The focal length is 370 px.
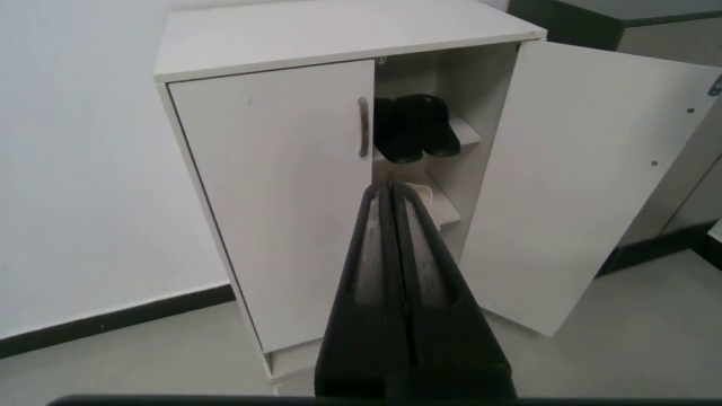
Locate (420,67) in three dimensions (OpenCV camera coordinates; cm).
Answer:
(11.1, -25.9, 68.1)

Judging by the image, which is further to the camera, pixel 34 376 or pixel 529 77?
pixel 34 376

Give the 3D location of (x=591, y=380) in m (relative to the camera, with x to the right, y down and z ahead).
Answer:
(0.509, 0.380, 0.805)

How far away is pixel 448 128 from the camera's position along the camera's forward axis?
59.7cm

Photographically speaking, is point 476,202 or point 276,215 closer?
point 276,215

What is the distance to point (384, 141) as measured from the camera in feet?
1.846

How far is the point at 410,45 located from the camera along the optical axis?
0.388 m

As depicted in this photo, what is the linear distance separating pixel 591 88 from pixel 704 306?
0.880 meters

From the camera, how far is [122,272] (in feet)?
2.543

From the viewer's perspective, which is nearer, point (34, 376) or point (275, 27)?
point (275, 27)

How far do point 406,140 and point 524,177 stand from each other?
18.4cm

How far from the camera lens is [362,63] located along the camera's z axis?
1.269ft

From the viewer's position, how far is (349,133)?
0.436 metres

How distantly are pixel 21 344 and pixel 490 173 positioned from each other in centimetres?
103.6

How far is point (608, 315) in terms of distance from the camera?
36.24 inches

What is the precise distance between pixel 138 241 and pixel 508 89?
2.376 ft

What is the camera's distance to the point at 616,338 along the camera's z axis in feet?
2.879
